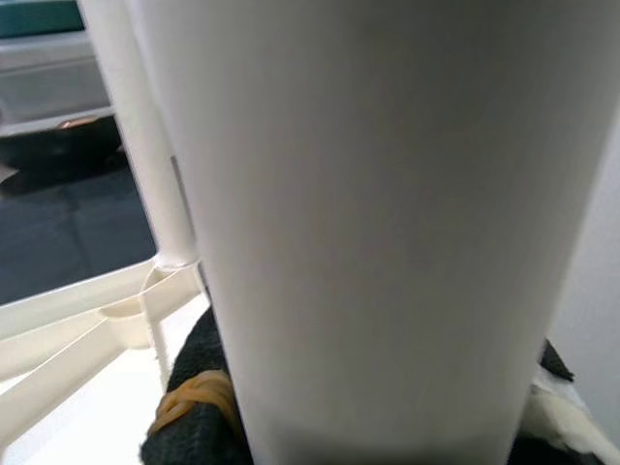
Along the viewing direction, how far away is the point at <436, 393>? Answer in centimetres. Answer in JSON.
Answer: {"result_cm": 6.3}
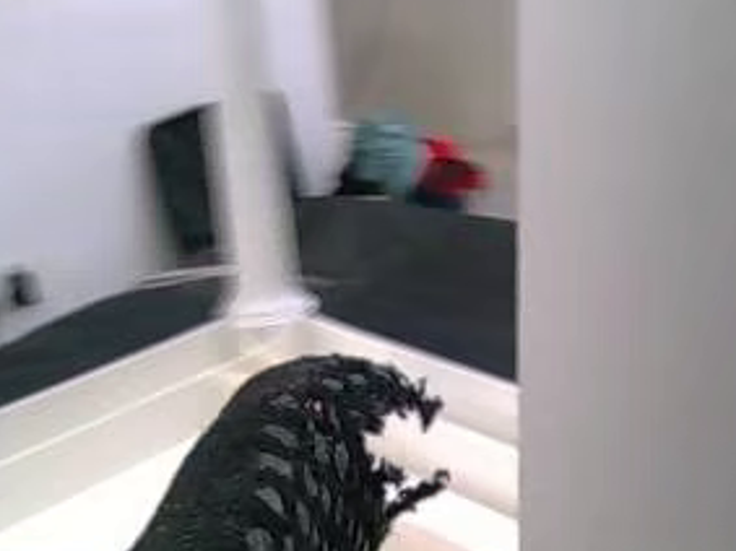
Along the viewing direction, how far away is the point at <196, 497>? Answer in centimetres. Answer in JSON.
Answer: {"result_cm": 7.6}
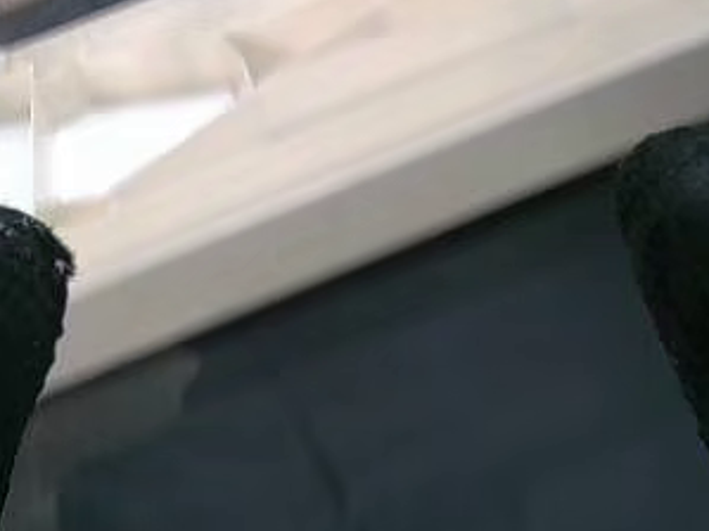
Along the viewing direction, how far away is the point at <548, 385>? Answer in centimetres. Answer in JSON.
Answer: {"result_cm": 27.6}
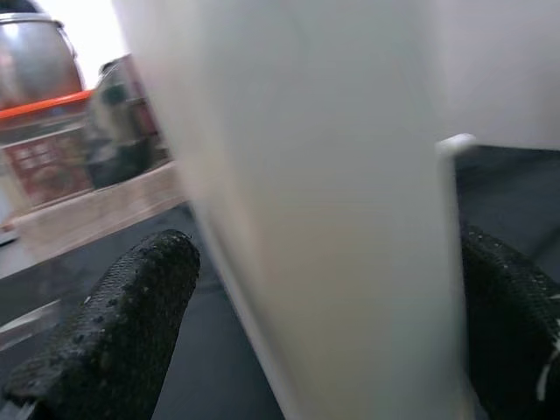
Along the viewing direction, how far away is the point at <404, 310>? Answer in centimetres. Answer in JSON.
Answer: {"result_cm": 6.7}
